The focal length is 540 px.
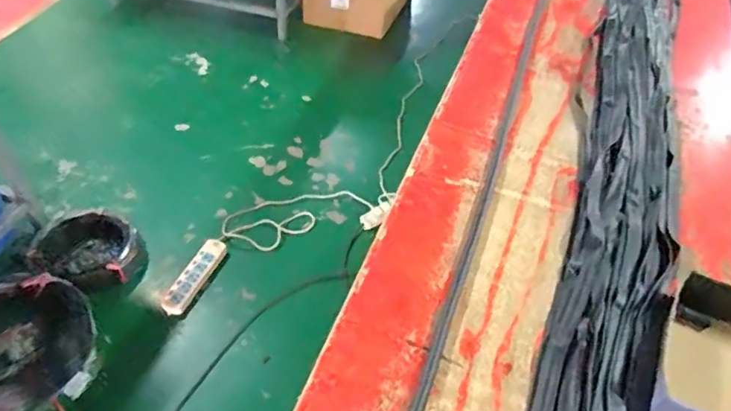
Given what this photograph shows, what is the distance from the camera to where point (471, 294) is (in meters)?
0.862

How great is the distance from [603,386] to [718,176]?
645 mm

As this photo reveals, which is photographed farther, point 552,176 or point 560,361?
point 552,176

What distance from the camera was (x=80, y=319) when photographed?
1.615 metres

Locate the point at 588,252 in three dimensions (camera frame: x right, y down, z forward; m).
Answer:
(0.371, 0.078, 0.892)

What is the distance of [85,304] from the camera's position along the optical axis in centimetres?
165.5

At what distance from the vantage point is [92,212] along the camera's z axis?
74.30 inches

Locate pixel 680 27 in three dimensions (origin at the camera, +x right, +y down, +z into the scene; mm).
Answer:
(885, -497, 1514)

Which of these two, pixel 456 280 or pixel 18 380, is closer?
pixel 456 280

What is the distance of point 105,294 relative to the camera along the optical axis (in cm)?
170.4

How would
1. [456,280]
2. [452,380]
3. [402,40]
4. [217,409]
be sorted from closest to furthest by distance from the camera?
[452,380] < [456,280] < [217,409] < [402,40]

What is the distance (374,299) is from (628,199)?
516mm

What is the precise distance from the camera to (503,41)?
1427 mm

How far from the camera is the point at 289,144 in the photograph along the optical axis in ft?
7.337

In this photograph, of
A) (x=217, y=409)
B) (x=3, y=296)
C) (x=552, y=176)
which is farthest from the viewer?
(x=3, y=296)

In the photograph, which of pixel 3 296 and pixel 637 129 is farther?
pixel 3 296

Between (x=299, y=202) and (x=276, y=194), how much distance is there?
0.115 m

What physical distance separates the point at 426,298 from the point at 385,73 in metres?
1.913

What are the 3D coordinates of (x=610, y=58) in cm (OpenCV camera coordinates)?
(61.8, -37.0, 136.1)

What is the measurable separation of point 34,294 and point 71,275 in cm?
11.8

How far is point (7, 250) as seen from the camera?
1780 millimetres

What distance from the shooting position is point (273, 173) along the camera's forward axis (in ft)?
7.082

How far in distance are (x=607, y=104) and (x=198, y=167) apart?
1.562 meters
